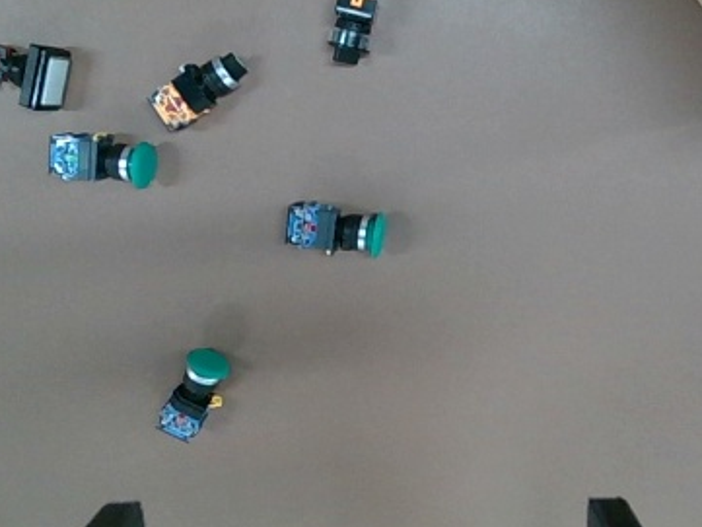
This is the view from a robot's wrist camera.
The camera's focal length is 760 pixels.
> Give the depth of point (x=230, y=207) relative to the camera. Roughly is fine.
Close to 65 cm.
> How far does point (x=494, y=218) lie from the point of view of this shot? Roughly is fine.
Approximately 63 cm.
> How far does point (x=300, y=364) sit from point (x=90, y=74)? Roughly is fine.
That's roughly 30 cm.
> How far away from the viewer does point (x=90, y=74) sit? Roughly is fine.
Estimated at 63 cm.
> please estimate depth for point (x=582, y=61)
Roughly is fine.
Estimated at 59 cm.
